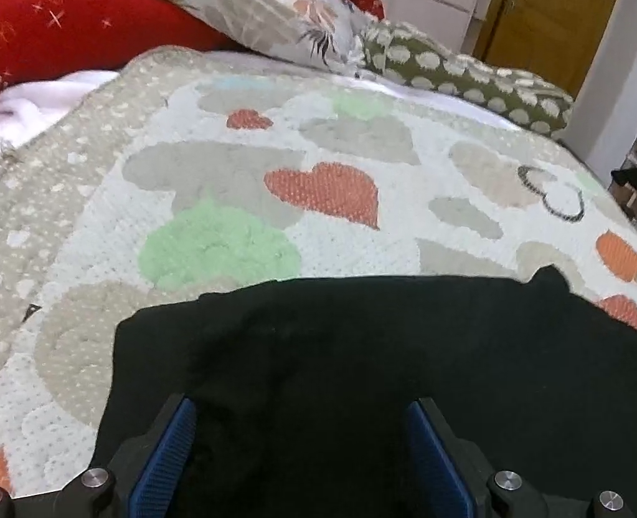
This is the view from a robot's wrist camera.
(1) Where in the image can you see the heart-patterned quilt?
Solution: (336, 214)
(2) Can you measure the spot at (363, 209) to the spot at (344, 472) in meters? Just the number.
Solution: 0.201
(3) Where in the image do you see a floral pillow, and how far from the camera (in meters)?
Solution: (267, 9), 0.501 metres
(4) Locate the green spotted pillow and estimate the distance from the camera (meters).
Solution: (466, 78), 0.593 metres
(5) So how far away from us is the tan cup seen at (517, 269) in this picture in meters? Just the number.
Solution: no tan cup visible
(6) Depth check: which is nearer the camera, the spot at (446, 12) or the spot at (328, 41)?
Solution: spot at (328, 41)
